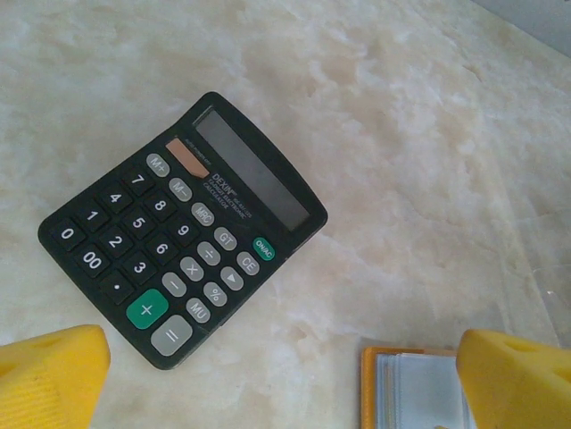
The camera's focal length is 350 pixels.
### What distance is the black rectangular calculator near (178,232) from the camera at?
22.0 cm

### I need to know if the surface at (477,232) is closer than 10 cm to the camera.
Nope

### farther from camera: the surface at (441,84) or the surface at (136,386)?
The surface at (441,84)

